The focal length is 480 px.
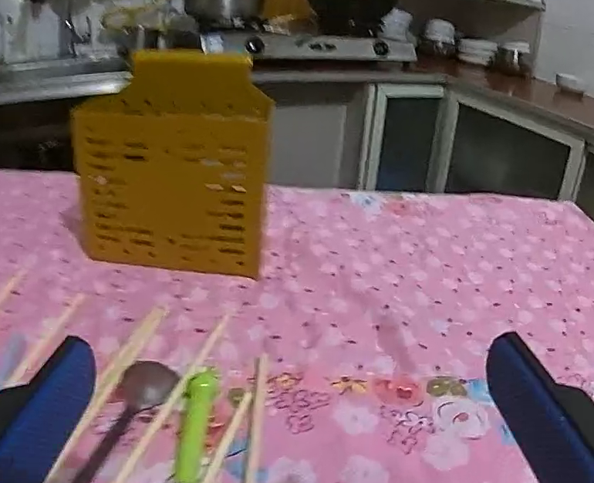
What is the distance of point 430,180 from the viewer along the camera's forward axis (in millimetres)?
1592

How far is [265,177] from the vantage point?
349mm

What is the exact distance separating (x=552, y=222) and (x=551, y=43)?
1.494 meters

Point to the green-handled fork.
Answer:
[191,432]

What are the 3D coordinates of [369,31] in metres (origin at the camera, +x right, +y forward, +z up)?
(0.240, 1.436, 0.682)

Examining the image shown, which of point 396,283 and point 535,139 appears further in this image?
point 535,139

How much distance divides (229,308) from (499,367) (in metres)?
0.260

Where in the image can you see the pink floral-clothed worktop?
[442, 278]

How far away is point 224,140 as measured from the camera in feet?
1.085

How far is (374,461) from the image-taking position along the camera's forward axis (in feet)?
0.768

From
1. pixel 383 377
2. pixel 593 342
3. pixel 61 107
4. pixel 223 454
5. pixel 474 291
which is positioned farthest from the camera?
pixel 61 107

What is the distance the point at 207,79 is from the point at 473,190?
1267 millimetres

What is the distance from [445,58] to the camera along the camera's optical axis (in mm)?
1808

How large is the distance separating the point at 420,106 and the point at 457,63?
18.71 inches

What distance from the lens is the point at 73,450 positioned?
21.7 cm

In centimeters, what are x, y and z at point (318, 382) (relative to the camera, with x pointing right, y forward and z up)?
(1.4, 28.3, -8.6)

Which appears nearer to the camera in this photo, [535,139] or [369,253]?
[369,253]

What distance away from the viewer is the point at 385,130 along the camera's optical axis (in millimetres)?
1422

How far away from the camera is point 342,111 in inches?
54.74
